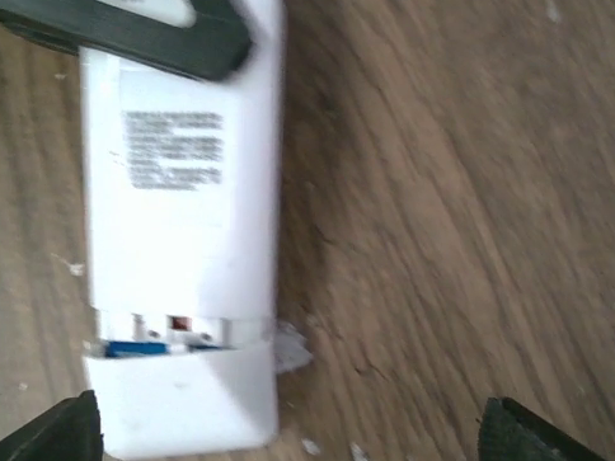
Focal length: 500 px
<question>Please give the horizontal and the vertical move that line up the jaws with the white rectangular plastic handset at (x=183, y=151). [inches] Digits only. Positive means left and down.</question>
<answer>[1.3, -1.5]</answer>
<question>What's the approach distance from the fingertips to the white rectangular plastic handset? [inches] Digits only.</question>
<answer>2.4</answer>
